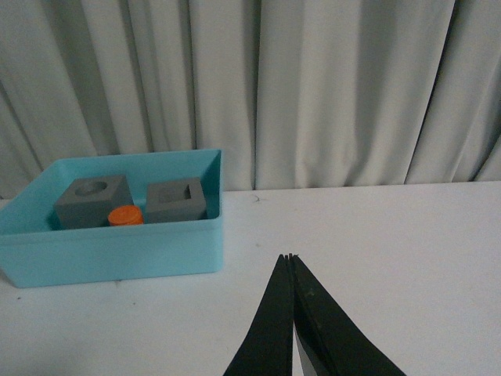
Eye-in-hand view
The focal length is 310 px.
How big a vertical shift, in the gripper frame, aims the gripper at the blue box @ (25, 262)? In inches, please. 8.6 inches down
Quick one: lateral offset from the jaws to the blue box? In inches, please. 12.3 inches to the left
